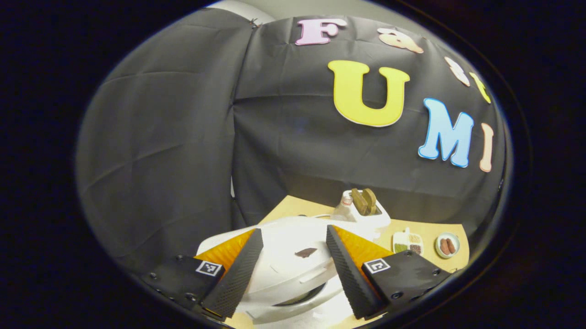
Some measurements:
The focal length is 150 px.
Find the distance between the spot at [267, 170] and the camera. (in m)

It's about 0.682 m away.

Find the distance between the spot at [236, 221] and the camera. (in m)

It's about 0.746 m away.

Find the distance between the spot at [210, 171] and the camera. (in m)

It's about 0.555 m away.

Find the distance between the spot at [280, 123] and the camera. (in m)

It's about 0.582 m away.

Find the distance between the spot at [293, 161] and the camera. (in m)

It's about 0.605 m away.

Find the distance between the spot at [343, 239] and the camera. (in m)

It's about 0.111 m away.

